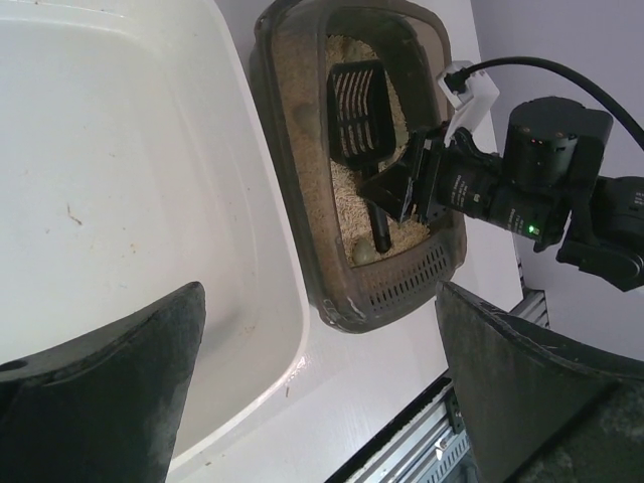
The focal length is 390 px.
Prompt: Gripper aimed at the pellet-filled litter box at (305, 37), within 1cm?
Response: No.

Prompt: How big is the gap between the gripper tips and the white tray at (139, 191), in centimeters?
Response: 25.4cm.

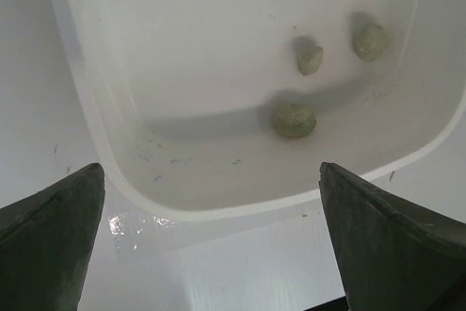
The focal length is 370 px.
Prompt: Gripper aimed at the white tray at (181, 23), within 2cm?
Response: No.

